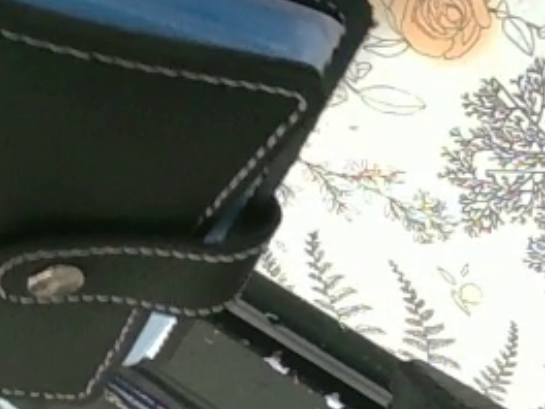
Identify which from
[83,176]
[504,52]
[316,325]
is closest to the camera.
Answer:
[83,176]

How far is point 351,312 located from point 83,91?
212mm

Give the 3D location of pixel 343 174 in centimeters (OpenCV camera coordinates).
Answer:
(2.2, -0.9, 30.1)

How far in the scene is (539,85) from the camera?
0.858 ft

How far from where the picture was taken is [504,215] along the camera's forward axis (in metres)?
0.281

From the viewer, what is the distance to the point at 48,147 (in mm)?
130

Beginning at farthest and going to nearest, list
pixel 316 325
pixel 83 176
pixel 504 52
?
pixel 316 325
pixel 504 52
pixel 83 176

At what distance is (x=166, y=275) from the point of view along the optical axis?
15.4 cm

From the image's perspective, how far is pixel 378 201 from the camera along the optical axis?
299 mm

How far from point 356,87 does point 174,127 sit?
0.163 metres

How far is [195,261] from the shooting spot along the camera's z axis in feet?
0.500

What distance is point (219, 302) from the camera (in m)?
0.163

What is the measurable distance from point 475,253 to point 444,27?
71 mm

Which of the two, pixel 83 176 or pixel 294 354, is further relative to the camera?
pixel 294 354

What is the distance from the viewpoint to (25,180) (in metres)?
0.134

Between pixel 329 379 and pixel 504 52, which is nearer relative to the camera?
pixel 504 52

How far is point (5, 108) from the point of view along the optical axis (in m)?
0.123

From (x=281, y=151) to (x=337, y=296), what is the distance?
0.187 m

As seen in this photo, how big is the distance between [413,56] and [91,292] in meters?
0.153

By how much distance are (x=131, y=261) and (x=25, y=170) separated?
2.7 cm

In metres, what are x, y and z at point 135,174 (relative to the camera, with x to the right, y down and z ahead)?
(-0.021, -0.004, 0.136)

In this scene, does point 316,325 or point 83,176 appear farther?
point 316,325

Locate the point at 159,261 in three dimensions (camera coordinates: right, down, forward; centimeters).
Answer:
(-1.9, 1.0, 15.1)
